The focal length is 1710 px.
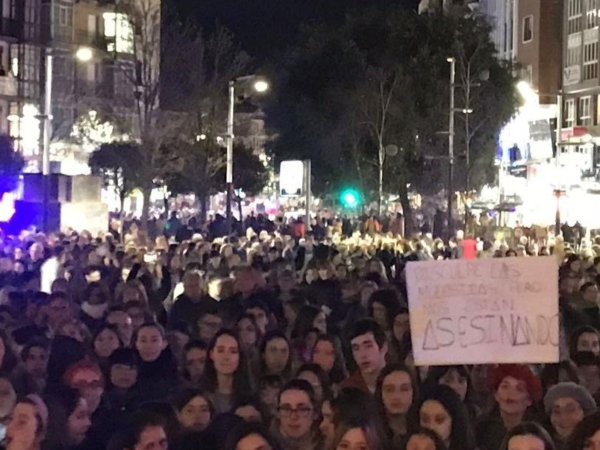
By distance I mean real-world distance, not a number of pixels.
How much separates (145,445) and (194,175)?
5197 cm

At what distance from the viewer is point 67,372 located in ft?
30.0

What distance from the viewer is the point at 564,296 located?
1681 centimetres

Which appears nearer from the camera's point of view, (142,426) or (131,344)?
(142,426)

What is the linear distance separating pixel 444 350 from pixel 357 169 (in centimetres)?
5350

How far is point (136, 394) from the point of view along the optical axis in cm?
991

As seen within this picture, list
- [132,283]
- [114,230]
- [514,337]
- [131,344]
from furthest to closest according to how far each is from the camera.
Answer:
1. [114,230]
2. [132,283]
3. [131,344]
4. [514,337]

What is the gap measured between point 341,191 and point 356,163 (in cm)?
237

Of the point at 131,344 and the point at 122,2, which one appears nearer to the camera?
the point at 131,344

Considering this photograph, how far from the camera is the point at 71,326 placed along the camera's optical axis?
12812 mm

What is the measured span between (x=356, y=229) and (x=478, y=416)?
3944 cm

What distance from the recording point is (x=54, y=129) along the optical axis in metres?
79.2

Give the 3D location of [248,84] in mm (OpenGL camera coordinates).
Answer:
(-2347, 6346, -77266)

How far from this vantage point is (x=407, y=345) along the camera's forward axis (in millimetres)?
12544

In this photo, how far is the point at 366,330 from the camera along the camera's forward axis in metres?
10.8

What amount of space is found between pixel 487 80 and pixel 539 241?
2779 cm

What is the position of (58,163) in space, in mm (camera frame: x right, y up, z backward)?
(-10761, 2760, -76047)

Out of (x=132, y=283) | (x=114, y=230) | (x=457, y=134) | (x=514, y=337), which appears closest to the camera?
(x=514, y=337)

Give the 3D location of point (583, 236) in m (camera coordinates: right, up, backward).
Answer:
(7.15, -0.28, -43.20)

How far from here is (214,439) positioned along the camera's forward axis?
8025mm

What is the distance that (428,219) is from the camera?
195 ft

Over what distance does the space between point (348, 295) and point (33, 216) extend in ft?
60.7

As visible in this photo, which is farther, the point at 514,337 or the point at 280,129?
the point at 280,129
